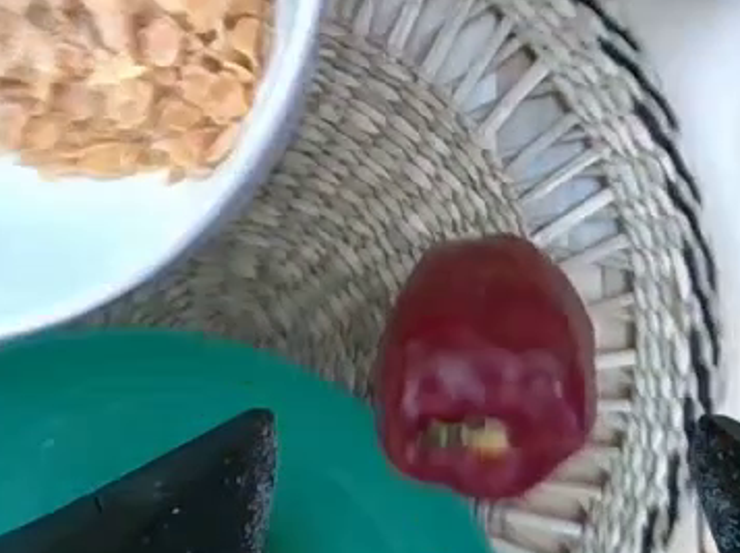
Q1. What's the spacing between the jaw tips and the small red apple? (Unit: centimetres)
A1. 6 centimeters

